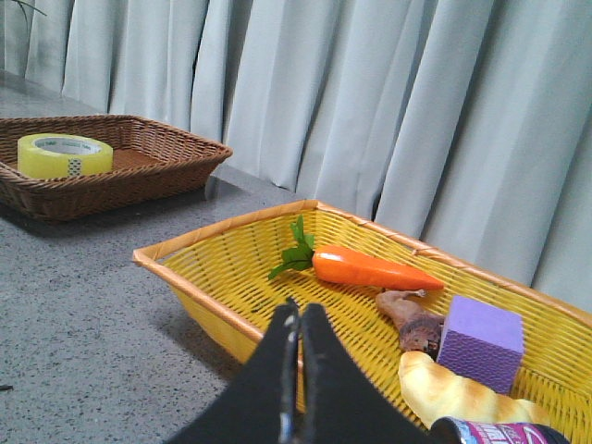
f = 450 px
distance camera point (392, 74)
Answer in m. 0.661 m or so.
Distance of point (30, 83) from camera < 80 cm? nope
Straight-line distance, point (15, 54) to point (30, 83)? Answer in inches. approx 4.6 in
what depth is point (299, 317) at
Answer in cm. It's about 10.2 cm away.
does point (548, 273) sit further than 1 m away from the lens nope
